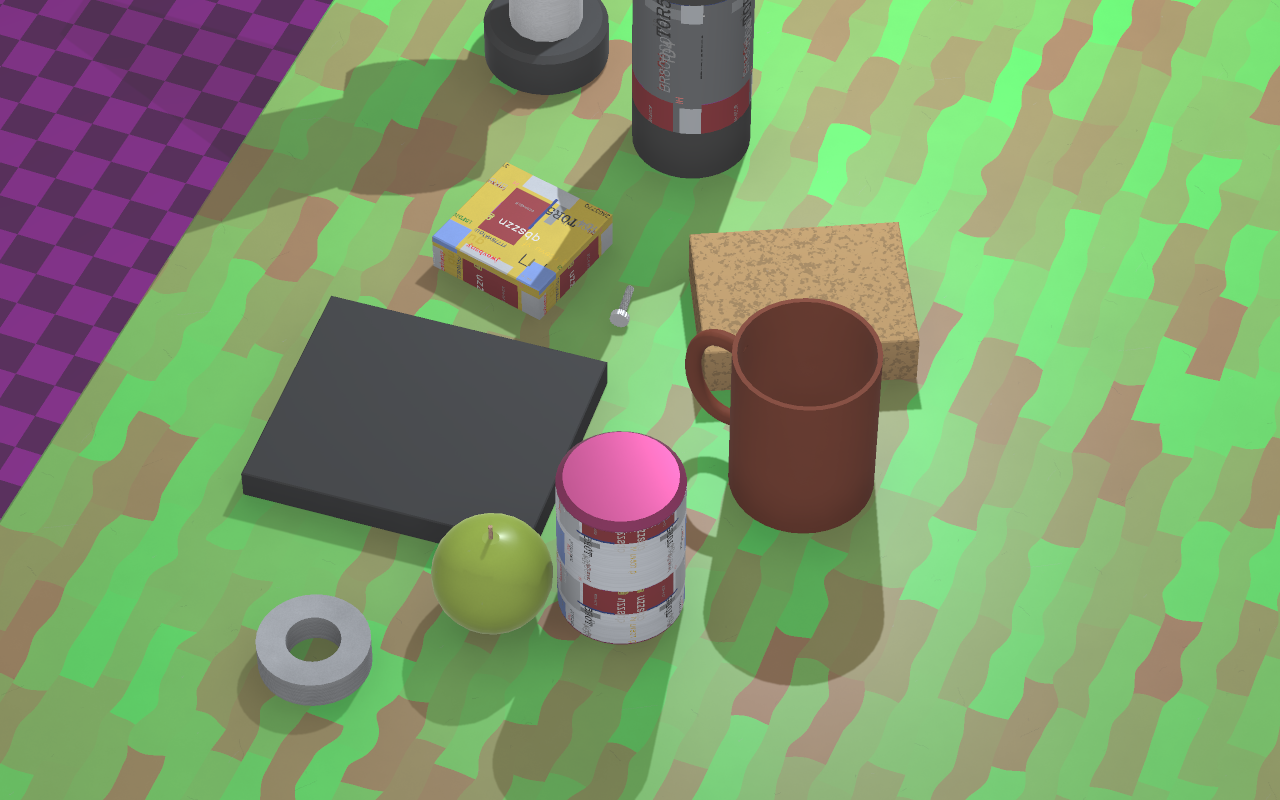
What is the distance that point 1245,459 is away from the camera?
2.433 meters

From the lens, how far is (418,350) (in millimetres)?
2462

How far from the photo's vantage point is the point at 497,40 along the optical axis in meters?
2.621

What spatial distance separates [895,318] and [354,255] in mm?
346

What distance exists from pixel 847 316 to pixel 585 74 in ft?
1.143

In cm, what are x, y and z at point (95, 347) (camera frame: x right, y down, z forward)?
(-46.2, -4.5, 345.0)

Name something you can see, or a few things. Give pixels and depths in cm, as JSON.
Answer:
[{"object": "can", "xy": [621, 537], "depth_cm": 226.1}]

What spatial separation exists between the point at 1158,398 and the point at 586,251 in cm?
36.4

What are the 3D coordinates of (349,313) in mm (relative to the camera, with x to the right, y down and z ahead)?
(-177, -53, 2482)

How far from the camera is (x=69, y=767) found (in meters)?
2.280

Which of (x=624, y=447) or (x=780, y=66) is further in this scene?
(x=780, y=66)

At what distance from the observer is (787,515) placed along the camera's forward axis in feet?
7.820

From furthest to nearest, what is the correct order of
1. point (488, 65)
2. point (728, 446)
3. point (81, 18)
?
point (81, 18) > point (488, 65) > point (728, 446)

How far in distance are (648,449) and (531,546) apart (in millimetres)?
89

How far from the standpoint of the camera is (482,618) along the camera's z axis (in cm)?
230.8

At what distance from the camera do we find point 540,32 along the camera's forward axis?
8.574ft

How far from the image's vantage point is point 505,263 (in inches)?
98.41
